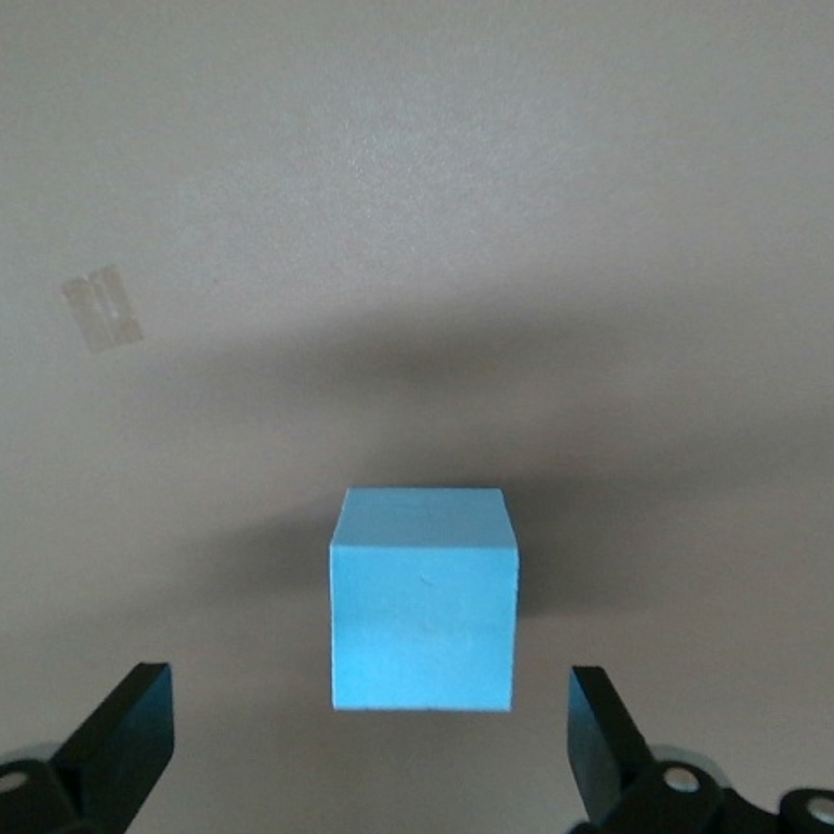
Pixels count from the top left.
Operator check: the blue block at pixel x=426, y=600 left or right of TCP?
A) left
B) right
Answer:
B
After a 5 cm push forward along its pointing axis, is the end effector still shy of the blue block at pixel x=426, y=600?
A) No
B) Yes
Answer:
A
